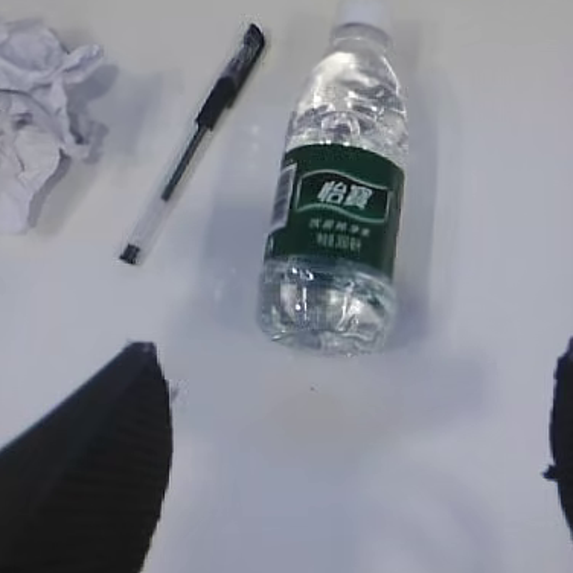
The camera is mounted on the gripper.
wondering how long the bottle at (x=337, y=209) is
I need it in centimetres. 16.7 centimetres
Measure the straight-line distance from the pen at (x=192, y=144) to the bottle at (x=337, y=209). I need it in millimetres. 115 millimetres
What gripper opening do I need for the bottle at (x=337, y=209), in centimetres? 5.8 centimetres
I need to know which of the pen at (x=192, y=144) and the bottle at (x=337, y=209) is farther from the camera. the pen
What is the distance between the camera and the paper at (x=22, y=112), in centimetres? 36.5 centimetres
